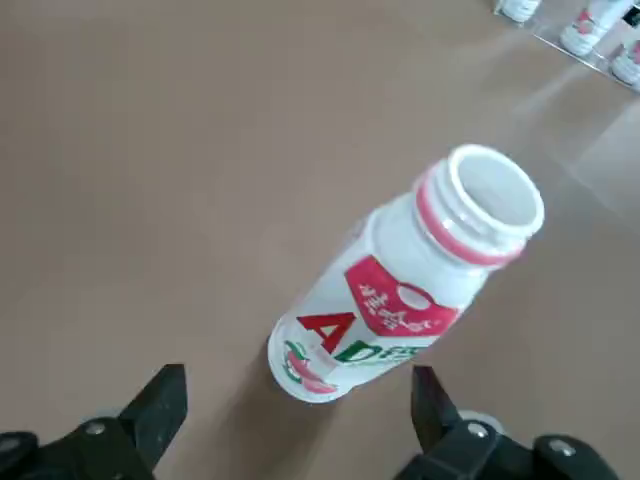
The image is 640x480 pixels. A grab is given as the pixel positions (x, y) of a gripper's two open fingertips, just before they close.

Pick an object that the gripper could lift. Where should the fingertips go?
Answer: [[408, 148], [457, 348]]

